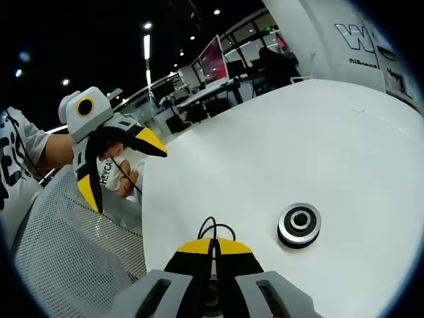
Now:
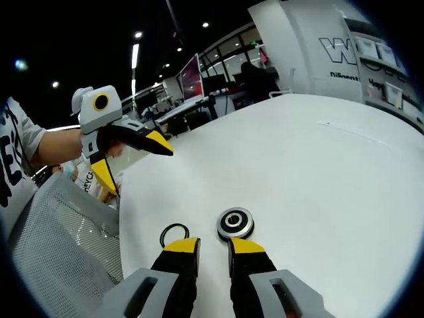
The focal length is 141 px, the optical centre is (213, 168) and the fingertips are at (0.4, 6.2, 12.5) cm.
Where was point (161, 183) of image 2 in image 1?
[185, 174]
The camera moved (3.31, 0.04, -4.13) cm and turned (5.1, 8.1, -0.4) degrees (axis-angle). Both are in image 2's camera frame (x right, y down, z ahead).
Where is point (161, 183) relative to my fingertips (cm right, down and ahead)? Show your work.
Same point in image 1: (185, 174)
Lens distortion: small
With the camera's turn undone = (185, 174) rotated by (-5.1, -8.1, 0.4) degrees = (163, 187)
Parallax in y = 187 - 183 = 4 px, too small to triangulate
Estimated depth ≈ 29.6 cm
Right of the camera ≈ -11.6 cm
Down from the camera ≈ 3.4 cm
Offset = (right, down, depth) - fingertips = (-11.6, 3.4, 29.6) - (0.4, 6.2, 12.5) = (-12.0, -2.8, 17.1) cm
Between the fingers? no
